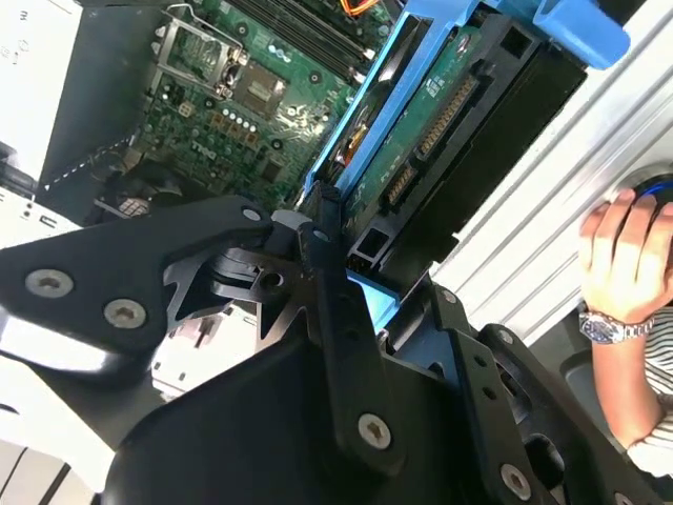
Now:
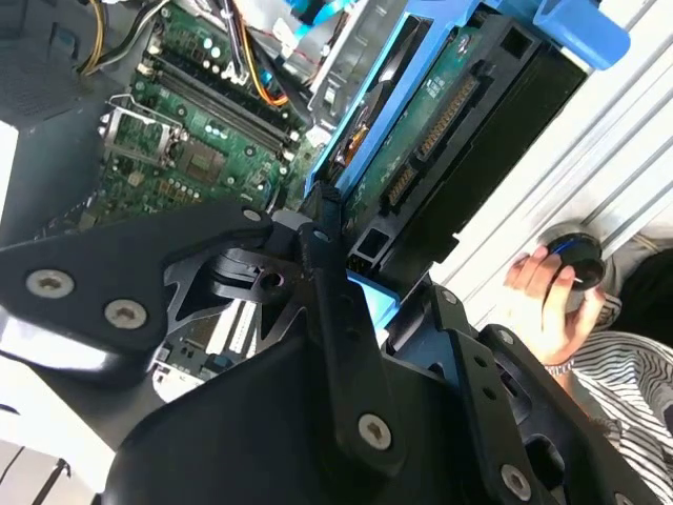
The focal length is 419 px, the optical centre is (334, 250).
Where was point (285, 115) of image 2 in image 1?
[360, 31]
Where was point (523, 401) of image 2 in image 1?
on the gripper
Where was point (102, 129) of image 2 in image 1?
[156, 46]
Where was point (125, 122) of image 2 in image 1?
[181, 38]
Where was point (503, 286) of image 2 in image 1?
[580, 237]
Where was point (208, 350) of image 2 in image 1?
hidden
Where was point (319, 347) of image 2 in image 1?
on the gripper
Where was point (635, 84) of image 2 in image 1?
out of view
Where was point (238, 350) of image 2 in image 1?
hidden
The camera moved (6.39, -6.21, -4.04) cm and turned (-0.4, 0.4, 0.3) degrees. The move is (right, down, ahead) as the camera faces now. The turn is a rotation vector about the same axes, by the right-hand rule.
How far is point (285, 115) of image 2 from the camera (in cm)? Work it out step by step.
Match in image 1: (360, 31)
Lens distortion: small
Without the rotation = (360, 31) rotated by (0.4, -0.4, -0.3) degrees = (356, 27)
Disparity in y = 27 − 115 = -88 px
Pixels from centre = 27 − 250 = -223 px
Depth = (focal length × move down − pixels from centre × move ahead) / disparity = (419 × (-6.21) − (-223) × (-4.04)) / (-88) = (-2601.99 − 900.92) / (-88) = -3502.91 / (-88) = 39.8 cm
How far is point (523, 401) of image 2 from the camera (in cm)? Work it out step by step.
Match in image 1: it moves with the camera, so can't triangulate
Depth ≈ 10.4 cm
